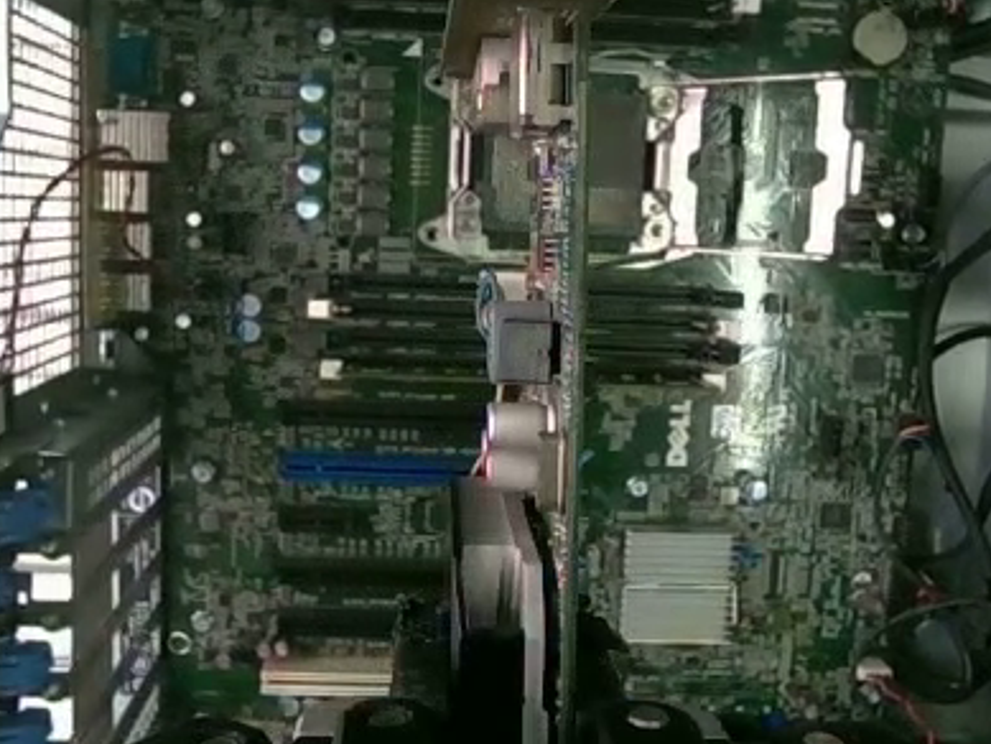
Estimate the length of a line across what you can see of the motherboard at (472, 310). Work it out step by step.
Actual size ≈ 29.0 cm
Edges: (137, 319), (912, 299)
Size in the image = √((912 - 137)² + (319 - 299)²) = 775 px
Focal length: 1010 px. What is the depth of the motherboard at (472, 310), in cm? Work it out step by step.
Distance from the camera = focal length · actual size / size in the image = 1010 · 29.0 / 775 = 37.8 cm
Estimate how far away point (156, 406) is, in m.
0.360
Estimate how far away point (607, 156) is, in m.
0.366
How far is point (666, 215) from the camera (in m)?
0.368
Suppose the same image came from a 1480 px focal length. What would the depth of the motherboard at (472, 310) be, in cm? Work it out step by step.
Distance from the camera = focal length · actual size / size in the image = 1480 · 29.0 / 775 = 55.4 cm
